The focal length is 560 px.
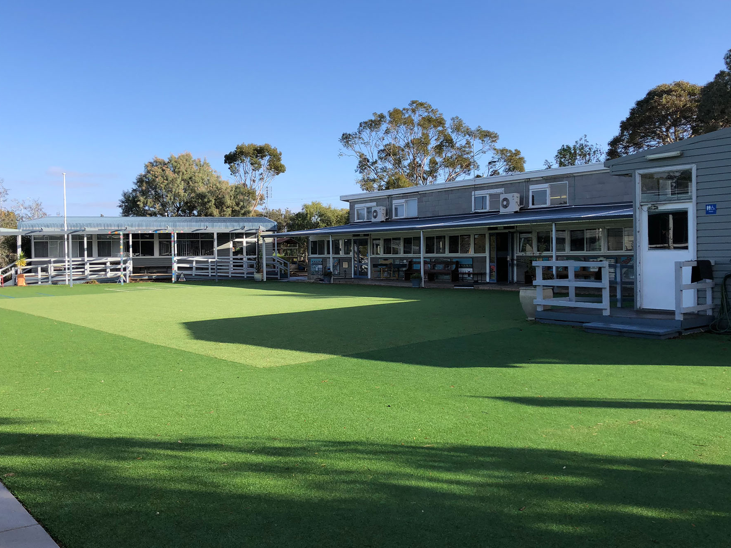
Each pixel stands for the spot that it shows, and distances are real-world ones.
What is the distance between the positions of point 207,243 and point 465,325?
27.0m

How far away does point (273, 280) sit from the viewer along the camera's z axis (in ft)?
101

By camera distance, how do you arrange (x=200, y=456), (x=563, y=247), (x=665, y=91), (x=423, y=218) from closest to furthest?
1. (x=200, y=456)
2. (x=563, y=247)
3. (x=423, y=218)
4. (x=665, y=91)

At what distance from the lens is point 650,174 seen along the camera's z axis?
10.6 metres

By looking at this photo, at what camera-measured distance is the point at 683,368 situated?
22.3 feet

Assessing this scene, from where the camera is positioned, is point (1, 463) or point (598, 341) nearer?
point (1, 463)

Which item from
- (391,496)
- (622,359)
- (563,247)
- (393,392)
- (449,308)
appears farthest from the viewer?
(563,247)

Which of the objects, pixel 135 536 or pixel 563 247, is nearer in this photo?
pixel 135 536

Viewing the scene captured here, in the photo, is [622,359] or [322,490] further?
[622,359]

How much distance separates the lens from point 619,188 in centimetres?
2034

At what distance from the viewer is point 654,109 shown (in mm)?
34035

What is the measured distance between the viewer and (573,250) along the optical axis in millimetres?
20647

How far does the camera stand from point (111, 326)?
36.5ft

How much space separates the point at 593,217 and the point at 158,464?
15643 mm

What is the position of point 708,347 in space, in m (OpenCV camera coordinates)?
(4.99, 1.07, 8.12)

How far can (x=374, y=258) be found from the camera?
2833 cm

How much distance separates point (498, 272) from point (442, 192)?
5.67 m

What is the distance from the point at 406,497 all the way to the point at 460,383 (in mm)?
2860

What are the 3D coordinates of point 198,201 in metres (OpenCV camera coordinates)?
(-14.37, -6.27, 47.66)

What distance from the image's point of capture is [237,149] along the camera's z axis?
55770mm

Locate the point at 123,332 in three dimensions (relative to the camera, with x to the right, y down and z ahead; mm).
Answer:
(-4441, 1077, 10140)

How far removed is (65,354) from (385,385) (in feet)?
16.2

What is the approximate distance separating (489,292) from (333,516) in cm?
1728
